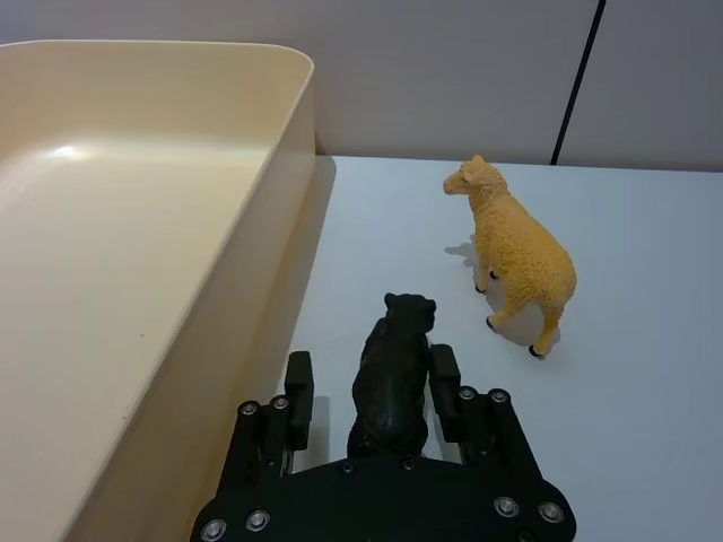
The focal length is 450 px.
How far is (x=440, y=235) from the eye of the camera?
0.281 meters

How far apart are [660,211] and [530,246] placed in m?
0.180

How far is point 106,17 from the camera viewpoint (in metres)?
0.304

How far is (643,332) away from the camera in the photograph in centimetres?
23.4

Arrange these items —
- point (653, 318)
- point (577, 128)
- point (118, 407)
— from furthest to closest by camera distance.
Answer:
1. point (577, 128)
2. point (653, 318)
3. point (118, 407)

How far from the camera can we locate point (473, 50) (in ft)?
0.987

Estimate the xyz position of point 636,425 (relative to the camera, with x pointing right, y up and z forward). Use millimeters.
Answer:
(123, -70, 198)

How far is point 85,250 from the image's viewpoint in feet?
0.915

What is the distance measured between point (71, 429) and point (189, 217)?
149mm

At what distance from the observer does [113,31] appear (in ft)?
1.017

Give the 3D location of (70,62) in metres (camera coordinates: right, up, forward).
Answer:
(-0.212, 0.151, 0.318)

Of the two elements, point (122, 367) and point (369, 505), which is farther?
point (122, 367)

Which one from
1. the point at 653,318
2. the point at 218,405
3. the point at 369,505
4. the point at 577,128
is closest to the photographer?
the point at 369,505

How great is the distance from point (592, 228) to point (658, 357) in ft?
0.332

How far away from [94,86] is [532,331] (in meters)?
0.349

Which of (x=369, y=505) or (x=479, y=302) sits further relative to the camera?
(x=479, y=302)

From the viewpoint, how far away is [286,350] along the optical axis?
22.3cm

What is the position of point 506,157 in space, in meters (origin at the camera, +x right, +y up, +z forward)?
(0.113, 0.090, 0.350)

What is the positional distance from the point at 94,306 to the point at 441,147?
264 mm

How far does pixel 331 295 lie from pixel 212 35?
207 millimetres

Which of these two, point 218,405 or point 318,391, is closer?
point 218,405

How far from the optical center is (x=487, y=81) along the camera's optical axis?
12.36 inches

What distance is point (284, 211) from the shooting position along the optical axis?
9.38 inches
